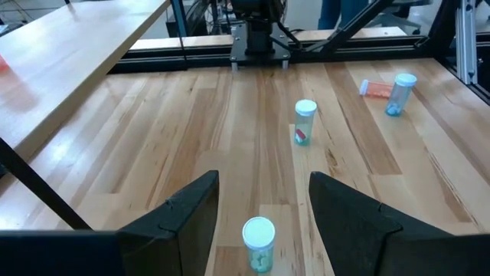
How much reach is still needed along the approach axis to get level with the teal bottle?
A) 59 millimeters
B) 28 millimeters
A
Lining up with the teal bottle — what's the left/right and up/down move for the gripper?
A) left: 1 millimeter / up: 84 millimeters
B) left: 1 millimeter / down: 84 millimeters
B
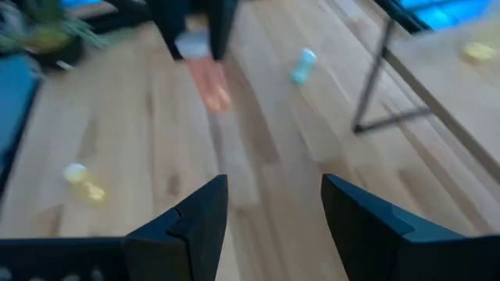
How much reach is still needed along the approach axis to get level with the teal bottle?
A) 541 millimeters
B) 359 millimeters
B
Lining up with the teal bottle — what's the left/right and up/down move for the gripper?
A) left: 72 millimeters / down: 24 millimeters
B) right: 72 millimeters / up: 24 millimeters
C) left: 72 millimeters / up: 24 millimeters
D) right: 72 millimeters / down: 24 millimeters
B
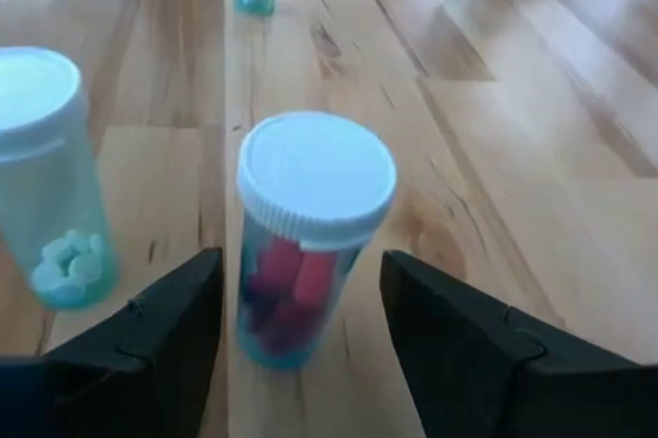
Lining up with the teal bottle at (20,169) — what's the left/right and up/down move for the gripper?
A) right: 53 millimeters / down: 33 millimeters
B) left: 53 millimeters / up: 33 millimeters
C) right: 53 millimeters / up: 33 millimeters
D) left: 53 millimeters / down: 33 millimeters
B
